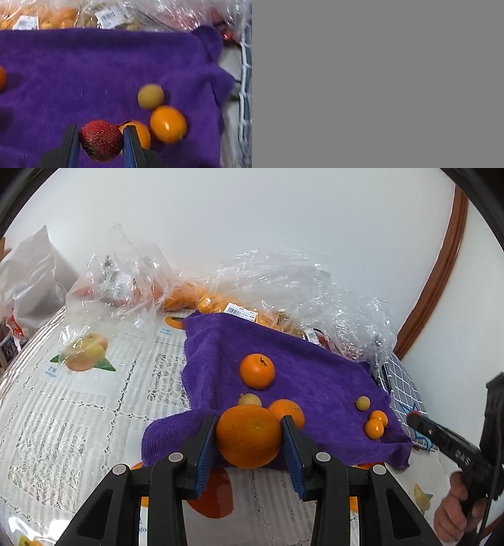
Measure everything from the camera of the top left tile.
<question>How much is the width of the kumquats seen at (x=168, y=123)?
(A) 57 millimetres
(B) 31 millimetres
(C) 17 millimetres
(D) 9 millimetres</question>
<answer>B</answer>
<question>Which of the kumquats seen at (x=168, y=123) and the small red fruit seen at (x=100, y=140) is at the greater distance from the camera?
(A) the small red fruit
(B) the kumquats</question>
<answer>B</answer>
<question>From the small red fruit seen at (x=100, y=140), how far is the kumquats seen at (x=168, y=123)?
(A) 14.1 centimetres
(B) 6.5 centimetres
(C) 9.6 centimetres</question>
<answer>C</answer>
